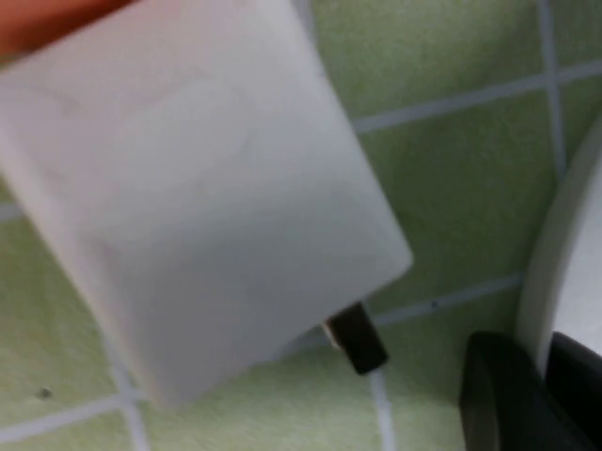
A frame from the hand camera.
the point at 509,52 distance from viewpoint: 10.8 cm
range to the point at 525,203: 11.4 cm
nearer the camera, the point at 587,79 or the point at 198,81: the point at 198,81
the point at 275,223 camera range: 7.6 cm
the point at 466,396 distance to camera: 11.3 cm
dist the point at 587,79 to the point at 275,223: 7.7 cm
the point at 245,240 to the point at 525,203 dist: 6.6 cm
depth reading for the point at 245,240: 7.5 cm
